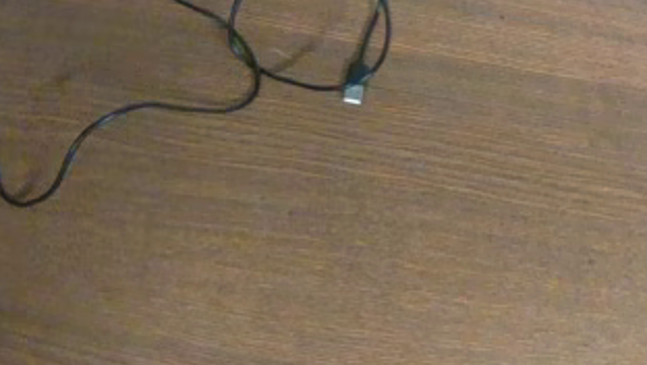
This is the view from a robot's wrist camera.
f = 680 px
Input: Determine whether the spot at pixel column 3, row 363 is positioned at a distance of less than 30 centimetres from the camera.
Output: no
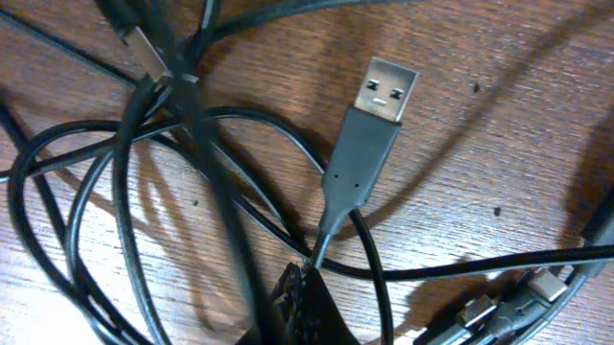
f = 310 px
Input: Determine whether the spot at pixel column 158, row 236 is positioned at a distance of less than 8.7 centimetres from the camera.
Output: no
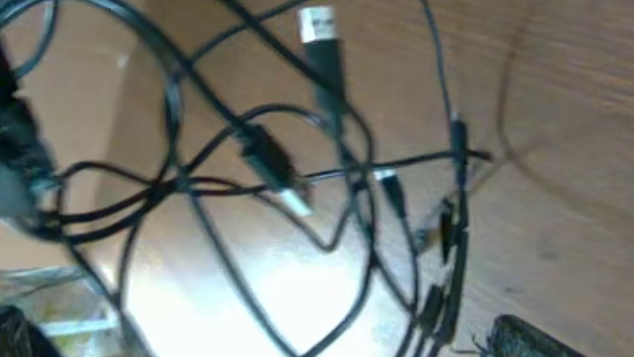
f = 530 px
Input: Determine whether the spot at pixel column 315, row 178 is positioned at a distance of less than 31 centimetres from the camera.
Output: no
